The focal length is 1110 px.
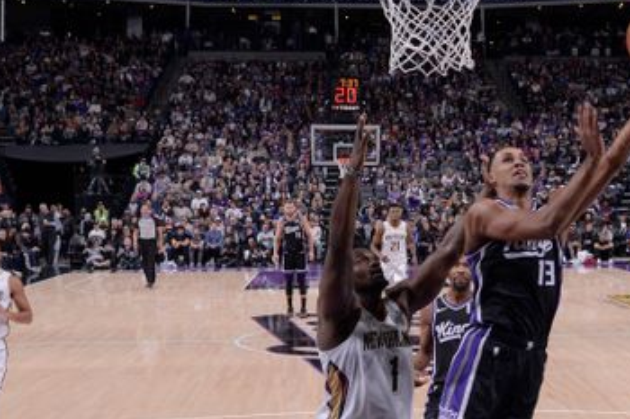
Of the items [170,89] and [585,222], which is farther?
[170,89]

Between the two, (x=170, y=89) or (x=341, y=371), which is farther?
(x=170, y=89)

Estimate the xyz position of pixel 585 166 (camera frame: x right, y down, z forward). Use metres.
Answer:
(0.92, -0.15, 3.73)

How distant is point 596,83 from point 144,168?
620 inches

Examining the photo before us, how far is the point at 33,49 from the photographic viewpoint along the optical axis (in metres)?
39.0

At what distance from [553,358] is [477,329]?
9.73 metres

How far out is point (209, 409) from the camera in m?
10.7

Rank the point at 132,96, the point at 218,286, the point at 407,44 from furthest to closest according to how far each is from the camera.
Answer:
the point at 132,96, the point at 218,286, the point at 407,44

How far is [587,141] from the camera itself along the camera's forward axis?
3658 mm

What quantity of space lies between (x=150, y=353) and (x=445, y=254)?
10.9m

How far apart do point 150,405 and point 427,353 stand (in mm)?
5327

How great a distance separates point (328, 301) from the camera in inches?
156

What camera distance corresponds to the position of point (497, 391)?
3992 millimetres

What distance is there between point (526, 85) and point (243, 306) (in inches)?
837

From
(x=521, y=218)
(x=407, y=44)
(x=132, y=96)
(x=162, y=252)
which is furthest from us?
(x=132, y=96)

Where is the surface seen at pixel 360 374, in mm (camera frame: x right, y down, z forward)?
(173, 625, 4182)

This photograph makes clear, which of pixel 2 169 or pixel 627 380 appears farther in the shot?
pixel 2 169

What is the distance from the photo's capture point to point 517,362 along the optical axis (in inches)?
158

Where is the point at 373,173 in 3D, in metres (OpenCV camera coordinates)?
(1.74, -1.05, 32.96)

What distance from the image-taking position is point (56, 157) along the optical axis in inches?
1345

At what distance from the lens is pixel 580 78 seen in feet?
126

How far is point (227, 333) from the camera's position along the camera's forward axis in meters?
16.2

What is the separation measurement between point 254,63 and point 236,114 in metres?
3.92
